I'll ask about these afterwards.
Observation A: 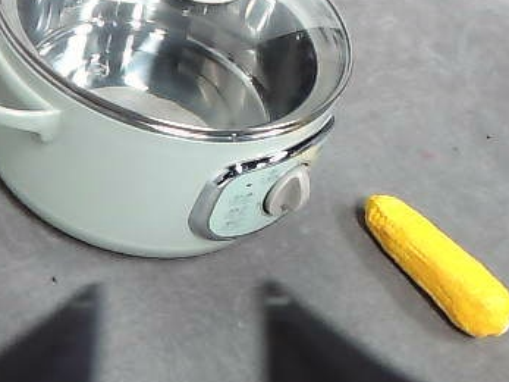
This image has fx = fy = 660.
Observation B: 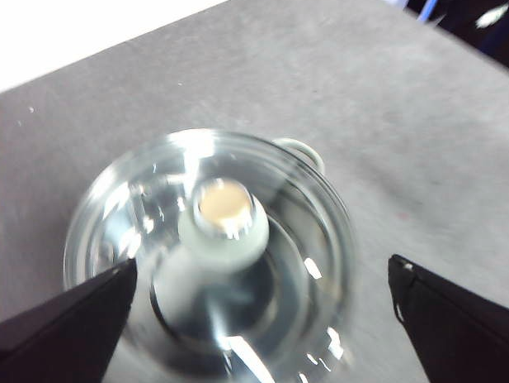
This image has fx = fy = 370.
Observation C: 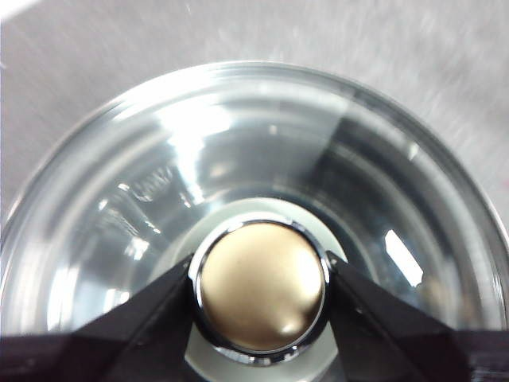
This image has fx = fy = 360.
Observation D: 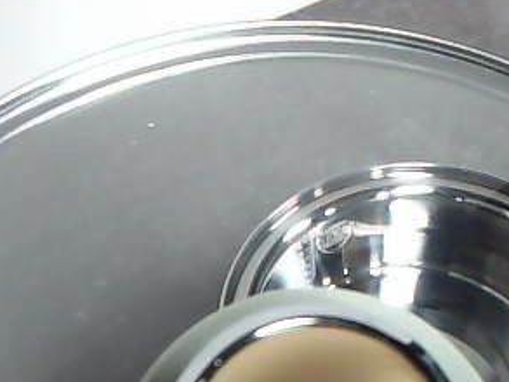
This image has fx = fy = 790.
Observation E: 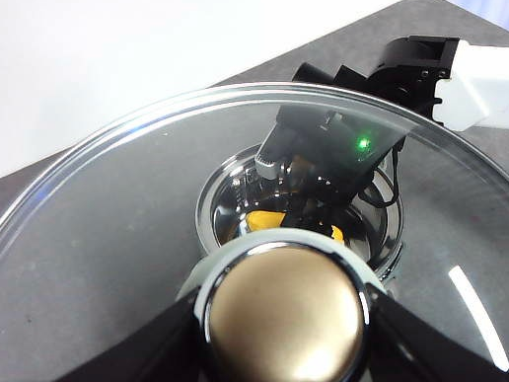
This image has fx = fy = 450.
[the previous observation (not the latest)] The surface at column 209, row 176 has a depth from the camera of 706 millimetres.
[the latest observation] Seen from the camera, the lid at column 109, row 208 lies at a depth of 601 millimetres.
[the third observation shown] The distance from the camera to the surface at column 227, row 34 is 427 millimetres.
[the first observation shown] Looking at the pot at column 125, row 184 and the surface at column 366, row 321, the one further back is the surface at column 366, row 321.
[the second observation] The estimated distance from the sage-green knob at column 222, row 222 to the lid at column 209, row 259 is 33 millimetres.
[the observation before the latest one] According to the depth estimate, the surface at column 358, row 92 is 763 millimetres from the camera.
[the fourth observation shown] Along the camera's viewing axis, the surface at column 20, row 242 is 675 millimetres out.
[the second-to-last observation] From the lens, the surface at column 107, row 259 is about 655 millimetres away.
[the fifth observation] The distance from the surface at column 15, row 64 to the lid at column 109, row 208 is 270 millimetres.
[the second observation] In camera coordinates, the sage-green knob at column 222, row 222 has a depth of 271 millimetres.
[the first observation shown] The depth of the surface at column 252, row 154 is 386 millimetres.
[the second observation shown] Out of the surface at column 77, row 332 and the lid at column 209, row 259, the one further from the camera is the lid at column 209, row 259.
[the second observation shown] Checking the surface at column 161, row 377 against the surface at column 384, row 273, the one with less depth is the surface at column 161, row 377.
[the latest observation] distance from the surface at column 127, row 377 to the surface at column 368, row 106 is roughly 236 millimetres
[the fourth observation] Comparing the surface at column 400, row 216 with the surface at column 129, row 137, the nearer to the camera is the surface at column 400, row 216.
